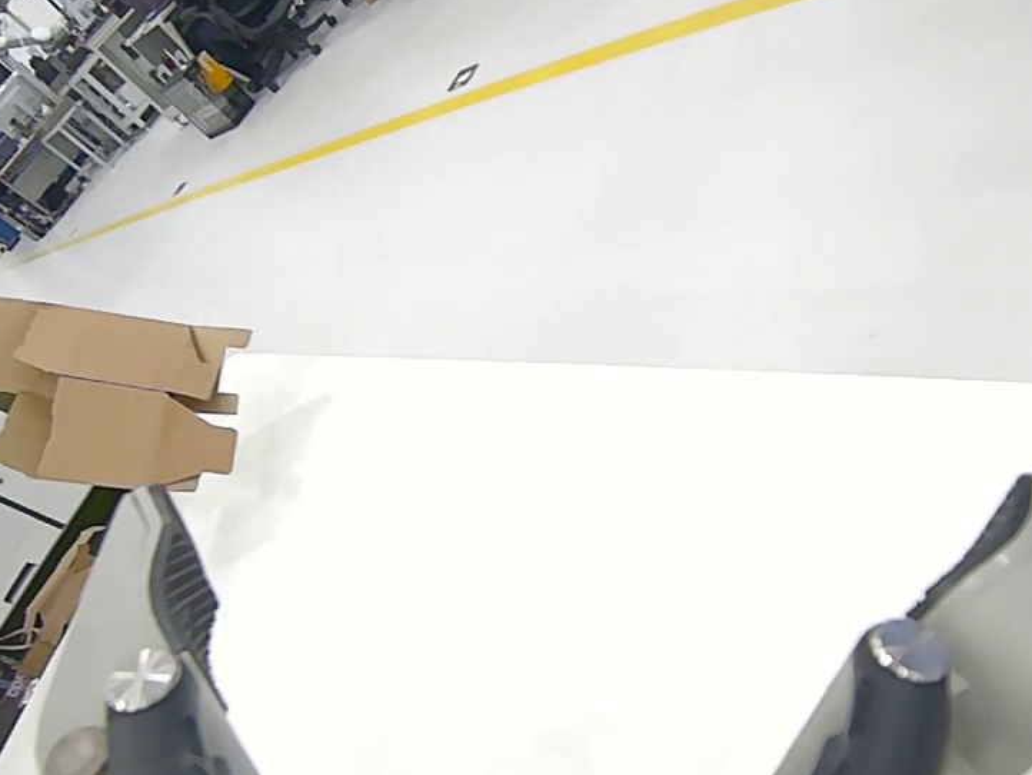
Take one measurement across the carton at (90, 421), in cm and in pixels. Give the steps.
Actual size: about 13.8 cm
Edge pixels: (82, 482), (105, 313)
Size in pixels = sqrt((105 - 82)^2 + (482 - 313)^2) = 171 px
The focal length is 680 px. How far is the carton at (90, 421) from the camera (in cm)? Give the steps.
Depth = focal length * actual size / size in pixels = 680 * 13.8 / 171 = 54.9 cm
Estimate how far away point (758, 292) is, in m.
1.244
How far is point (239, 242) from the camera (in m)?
2.848
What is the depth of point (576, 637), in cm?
37.2
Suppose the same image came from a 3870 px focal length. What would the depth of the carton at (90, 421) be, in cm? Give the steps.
Depth = focal length * actual size / size in pixels = 3870 * 13.8 / 171 = 312.3 cm
